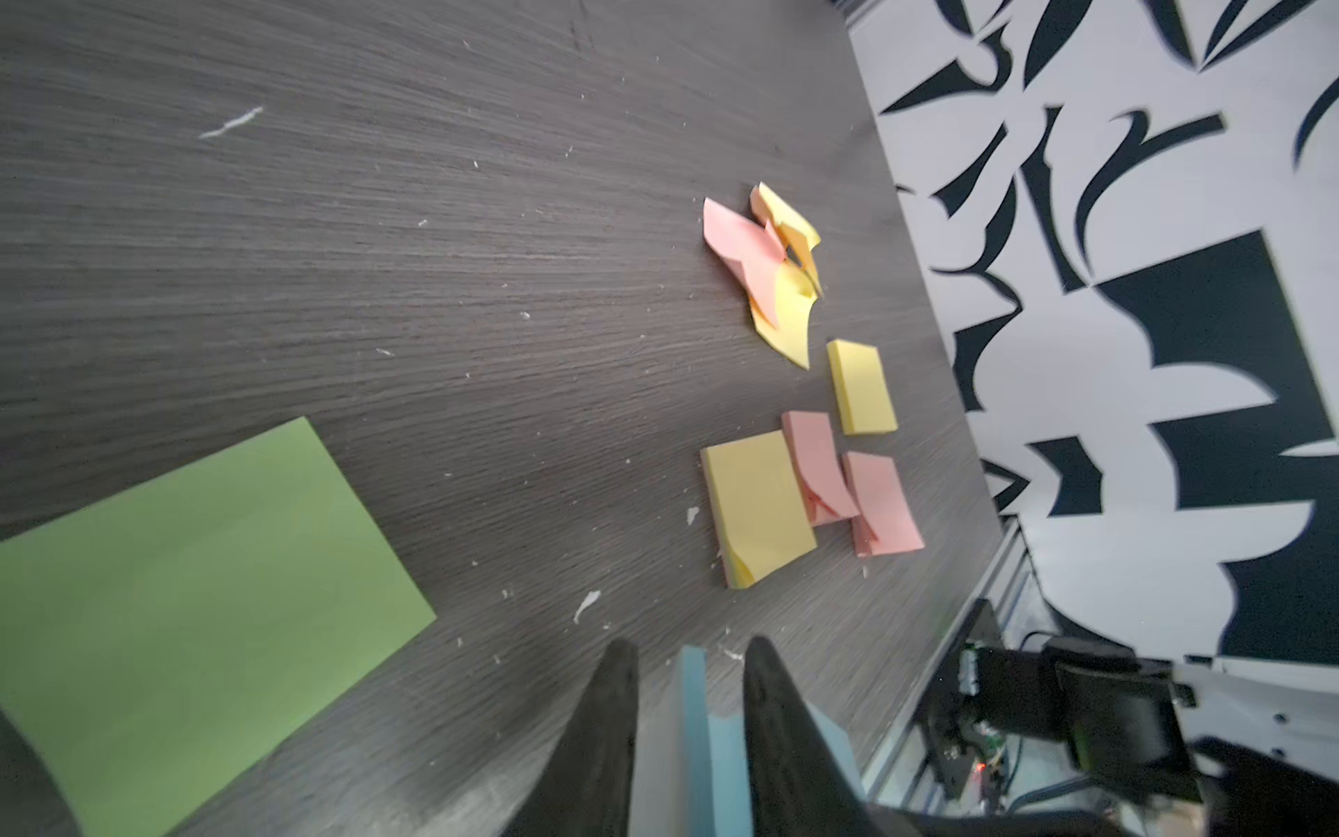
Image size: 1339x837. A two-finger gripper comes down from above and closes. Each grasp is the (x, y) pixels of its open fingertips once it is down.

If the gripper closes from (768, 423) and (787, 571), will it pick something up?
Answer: Yes

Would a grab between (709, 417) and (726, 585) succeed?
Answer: No

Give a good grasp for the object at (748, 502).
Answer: [[767, 421], [801, 563]]

